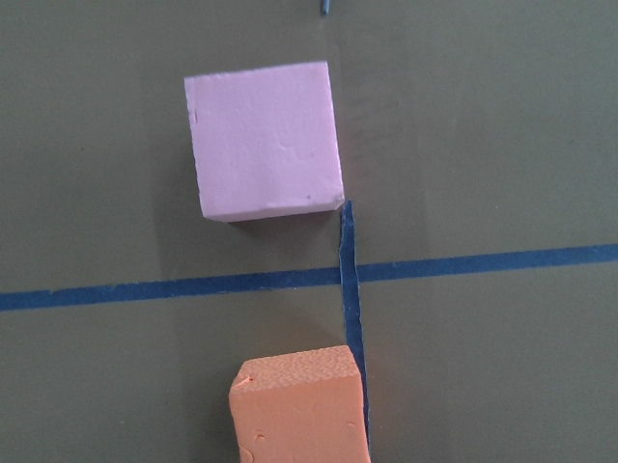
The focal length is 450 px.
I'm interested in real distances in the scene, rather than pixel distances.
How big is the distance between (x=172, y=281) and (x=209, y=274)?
0.069ft

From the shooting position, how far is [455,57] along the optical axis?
0.844ft

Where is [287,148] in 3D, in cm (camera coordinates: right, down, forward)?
(-0.9, -3.7, 19.6)

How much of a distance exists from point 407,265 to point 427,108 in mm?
91

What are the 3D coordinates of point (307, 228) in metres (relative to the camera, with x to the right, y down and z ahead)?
(-0.001, -0.003, 0.254)

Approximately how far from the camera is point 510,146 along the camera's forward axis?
0.844 ft

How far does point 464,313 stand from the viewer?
0.835 ft

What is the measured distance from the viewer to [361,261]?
255mm

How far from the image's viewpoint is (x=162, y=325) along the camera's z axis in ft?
0.828

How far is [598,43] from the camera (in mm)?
258

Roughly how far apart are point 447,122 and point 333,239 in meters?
0.094

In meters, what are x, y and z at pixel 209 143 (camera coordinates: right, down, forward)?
(-0.043, -0.039, 0.195)

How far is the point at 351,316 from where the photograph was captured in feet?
0.833

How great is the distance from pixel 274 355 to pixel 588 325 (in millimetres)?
180

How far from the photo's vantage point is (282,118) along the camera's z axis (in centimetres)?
19.6

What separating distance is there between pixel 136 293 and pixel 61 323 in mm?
45

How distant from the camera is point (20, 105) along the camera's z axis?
0.253 meters

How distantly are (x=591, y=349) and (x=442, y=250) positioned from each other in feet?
0.336
